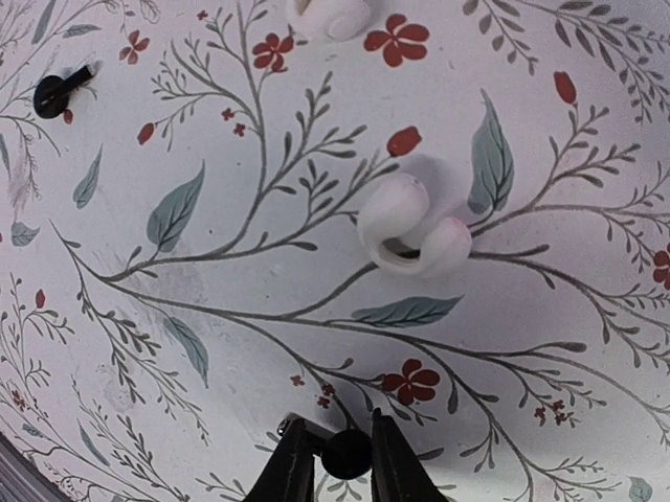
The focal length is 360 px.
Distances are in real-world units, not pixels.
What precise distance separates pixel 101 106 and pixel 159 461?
147 millimetres

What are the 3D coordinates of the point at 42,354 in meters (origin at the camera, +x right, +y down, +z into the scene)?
(-0.148, 0.053, 0.132)

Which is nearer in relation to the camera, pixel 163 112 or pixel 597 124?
pixel 597 124

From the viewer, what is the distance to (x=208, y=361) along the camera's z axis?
0.11m

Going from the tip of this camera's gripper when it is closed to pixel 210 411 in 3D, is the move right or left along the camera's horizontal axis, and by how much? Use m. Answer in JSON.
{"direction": "left", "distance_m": 0.045}

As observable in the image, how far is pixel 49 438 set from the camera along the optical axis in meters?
0.14

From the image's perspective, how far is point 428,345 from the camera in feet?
0.31

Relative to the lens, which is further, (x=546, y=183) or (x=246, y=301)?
(x=246, y=301)

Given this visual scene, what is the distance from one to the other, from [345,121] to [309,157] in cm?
1.4

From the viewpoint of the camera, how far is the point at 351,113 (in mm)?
90

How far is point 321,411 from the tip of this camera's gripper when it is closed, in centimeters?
1.1

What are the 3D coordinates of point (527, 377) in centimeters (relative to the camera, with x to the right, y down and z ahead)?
(5.5, 3.7, 8.8)

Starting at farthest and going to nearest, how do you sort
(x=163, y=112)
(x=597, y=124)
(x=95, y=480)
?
(x=95, y=480) > (x=163, y=112) > (x=597, y=124)

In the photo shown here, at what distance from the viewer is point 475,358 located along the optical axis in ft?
0.30

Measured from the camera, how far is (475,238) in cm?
8.7

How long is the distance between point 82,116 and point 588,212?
176 millimetres

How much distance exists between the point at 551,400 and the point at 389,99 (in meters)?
0.10

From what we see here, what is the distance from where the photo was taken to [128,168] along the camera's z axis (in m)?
0.11

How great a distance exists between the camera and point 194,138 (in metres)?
0.10

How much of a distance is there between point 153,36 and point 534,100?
124 millimetres

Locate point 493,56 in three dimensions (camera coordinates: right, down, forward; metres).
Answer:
(0.042, -0.051, 0.080)

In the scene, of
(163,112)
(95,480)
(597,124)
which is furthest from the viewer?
(95,480)

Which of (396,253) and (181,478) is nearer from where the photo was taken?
(396,253)

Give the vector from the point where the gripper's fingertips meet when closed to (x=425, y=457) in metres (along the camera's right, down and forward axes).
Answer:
(0.027, 0.014, 0.004)

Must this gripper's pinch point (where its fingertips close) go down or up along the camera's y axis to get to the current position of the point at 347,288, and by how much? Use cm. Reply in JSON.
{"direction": "up", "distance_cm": 4.2}

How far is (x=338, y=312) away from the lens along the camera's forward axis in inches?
3.83

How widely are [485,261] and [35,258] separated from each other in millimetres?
181
